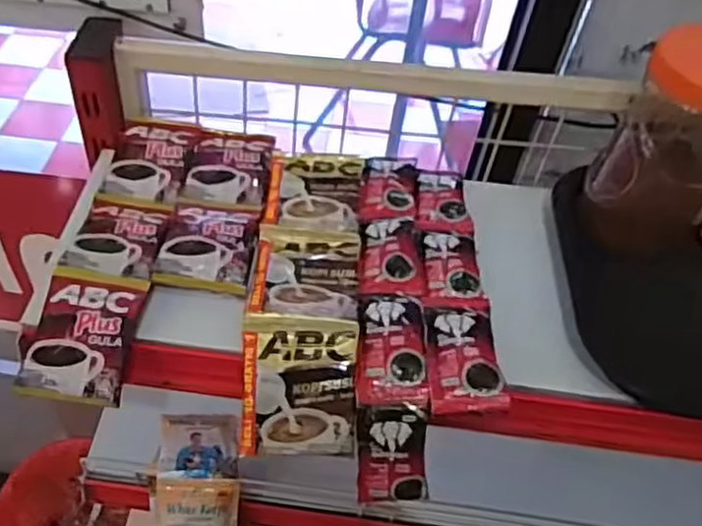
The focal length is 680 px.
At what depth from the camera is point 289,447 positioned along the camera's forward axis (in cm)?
48.3

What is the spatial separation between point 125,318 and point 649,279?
43.4cm

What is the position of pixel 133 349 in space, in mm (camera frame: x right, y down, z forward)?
(-170, 67, 504)

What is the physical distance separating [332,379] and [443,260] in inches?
5.85

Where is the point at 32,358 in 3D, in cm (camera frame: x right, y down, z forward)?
(-23.8, 7.1, 47.5)

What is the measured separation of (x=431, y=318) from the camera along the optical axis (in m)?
0.528

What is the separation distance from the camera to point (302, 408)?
48.9 centimetres

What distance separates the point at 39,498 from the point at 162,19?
41.16 inches

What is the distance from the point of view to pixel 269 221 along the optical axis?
23.42 inches

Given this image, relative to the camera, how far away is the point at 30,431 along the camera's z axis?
5.022ft

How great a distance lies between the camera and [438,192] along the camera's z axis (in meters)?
0.652

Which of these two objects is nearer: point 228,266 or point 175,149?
point 228,266

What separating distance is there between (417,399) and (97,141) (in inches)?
16.02

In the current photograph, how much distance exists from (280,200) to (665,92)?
0.303 metres

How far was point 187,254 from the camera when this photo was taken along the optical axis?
0.548m

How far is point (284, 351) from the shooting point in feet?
1.621

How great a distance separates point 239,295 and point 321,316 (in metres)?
0.075

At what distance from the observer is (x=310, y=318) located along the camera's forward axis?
20.00 inches

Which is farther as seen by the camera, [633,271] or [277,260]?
[633,271]

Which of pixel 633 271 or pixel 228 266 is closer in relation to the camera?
pixel 228 266

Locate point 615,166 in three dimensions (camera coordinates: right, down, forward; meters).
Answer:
(0.214, -0.074, 0.616)
